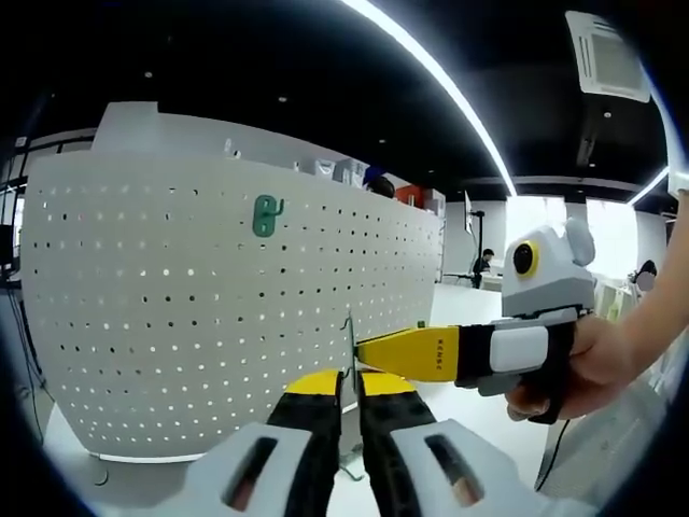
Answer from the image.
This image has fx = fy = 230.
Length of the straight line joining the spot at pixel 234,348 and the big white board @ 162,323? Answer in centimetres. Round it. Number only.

9

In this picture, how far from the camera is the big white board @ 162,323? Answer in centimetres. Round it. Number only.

16

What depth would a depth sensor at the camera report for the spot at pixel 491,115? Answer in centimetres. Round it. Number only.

210

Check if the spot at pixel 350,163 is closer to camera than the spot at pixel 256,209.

No

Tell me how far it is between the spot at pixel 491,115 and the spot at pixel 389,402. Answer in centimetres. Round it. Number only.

344

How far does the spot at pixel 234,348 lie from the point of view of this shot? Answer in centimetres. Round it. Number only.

22

